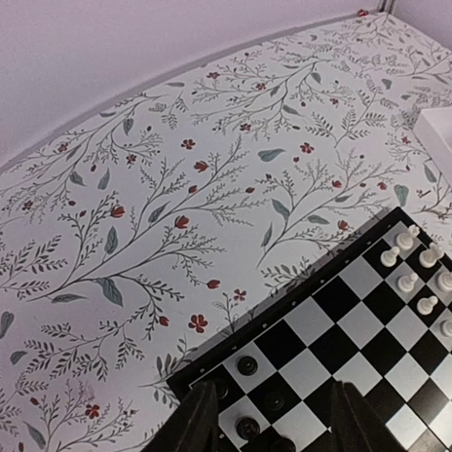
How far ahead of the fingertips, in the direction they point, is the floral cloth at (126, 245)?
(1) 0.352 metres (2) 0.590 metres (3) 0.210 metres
3

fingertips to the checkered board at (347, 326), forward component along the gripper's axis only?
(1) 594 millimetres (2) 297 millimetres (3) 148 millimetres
3

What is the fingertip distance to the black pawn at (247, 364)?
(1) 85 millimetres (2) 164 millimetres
2

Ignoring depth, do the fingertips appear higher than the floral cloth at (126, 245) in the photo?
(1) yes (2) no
2

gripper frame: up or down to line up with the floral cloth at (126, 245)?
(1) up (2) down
2

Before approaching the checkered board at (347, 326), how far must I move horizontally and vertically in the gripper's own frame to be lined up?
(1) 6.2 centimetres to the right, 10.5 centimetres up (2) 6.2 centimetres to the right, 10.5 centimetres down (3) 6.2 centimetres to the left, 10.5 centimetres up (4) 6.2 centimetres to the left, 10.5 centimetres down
2

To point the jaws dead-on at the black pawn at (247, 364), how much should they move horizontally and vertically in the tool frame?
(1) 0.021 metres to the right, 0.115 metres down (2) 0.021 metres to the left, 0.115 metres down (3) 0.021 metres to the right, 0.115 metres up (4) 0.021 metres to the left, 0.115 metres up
2

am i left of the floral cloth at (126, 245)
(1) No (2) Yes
1

